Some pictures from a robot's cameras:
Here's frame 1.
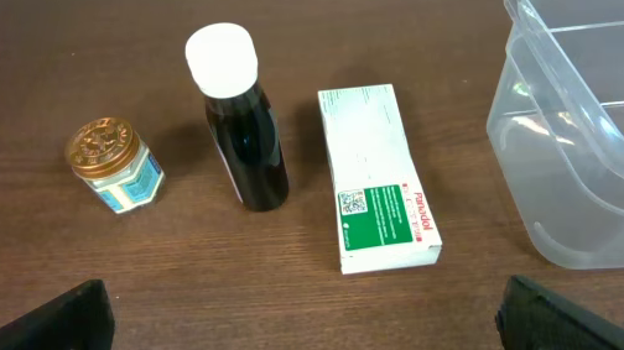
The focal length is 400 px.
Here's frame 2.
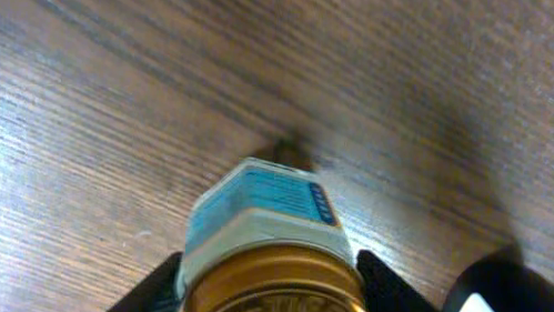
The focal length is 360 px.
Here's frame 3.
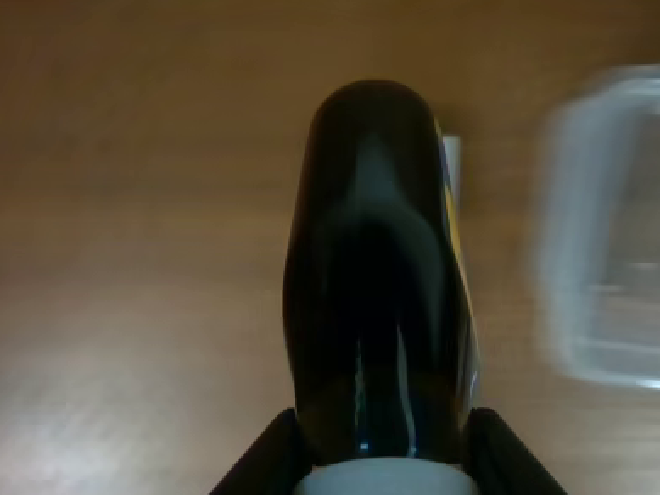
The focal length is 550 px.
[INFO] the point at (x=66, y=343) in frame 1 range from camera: 7.9 cm
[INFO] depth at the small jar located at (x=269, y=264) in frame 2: 6.7 cm
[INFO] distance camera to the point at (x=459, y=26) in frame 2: 9.9 cm
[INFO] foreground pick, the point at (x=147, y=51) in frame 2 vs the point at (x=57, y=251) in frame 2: The point at (x=147, y=51) in frame 2
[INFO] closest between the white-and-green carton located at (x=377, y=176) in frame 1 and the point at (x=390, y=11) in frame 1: The white-and-green carton located at (x=377, y=176) in frame 1
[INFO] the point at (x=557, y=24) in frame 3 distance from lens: 28.7 cm
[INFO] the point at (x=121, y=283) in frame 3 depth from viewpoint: 35.5 cm
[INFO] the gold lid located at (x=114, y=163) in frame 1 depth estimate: 22.4 cm
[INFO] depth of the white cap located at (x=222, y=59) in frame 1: 17.1 cm
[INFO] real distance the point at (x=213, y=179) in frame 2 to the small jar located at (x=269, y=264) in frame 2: 5.0 cm
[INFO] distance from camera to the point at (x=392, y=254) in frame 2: 12.8 cm
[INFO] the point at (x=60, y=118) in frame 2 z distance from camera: 10.1 cm
